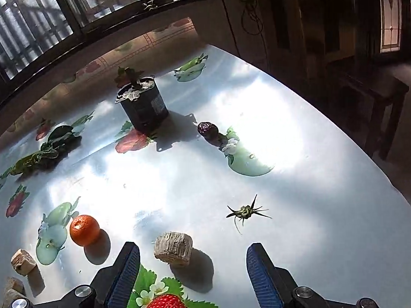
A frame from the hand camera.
the orange tangerine @ (84, 229) distance from lens: 20.6 centimeters
estimated width of the beige chunk @ (174, 248): 2.9 centimeters
more distant: the beige chunk @ (174, 248) or the dark pot @ (143, 108): the dark pot
